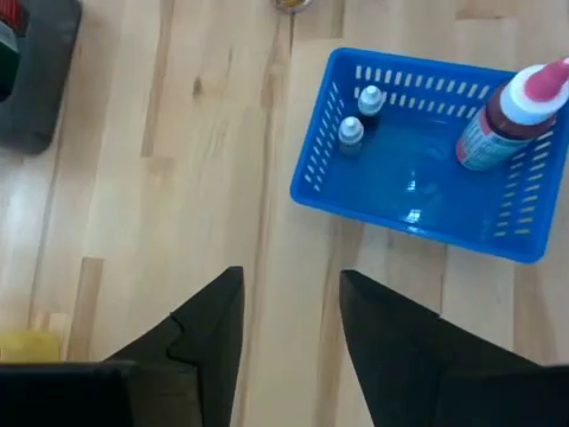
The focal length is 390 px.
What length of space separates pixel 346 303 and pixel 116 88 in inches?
13.84

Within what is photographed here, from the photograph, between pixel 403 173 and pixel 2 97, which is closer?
pixel 403 173

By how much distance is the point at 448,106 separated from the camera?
0.289m

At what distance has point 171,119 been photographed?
34.9cm

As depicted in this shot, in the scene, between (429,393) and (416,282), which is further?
(416,282)

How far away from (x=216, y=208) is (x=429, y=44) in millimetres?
221

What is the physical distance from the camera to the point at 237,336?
3.63 inches

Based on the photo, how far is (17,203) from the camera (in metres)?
0.362

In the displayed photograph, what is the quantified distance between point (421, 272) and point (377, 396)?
225mm

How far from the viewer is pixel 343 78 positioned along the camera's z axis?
284mm

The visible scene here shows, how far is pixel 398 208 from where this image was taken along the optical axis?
0.301m

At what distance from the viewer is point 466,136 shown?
0.269m

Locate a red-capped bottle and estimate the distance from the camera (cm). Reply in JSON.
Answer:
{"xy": [509, 113], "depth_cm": 21.3}

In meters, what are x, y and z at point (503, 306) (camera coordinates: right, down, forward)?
(0.154, 0.066, 0.281)

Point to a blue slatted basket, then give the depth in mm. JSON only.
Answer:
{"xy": [414, 225], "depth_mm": 243}

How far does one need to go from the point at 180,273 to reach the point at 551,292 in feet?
0.912

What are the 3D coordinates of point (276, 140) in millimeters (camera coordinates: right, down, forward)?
(-7, -62, 328)

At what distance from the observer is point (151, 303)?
1.059ft

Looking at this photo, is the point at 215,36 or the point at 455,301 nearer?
the point at 455,301
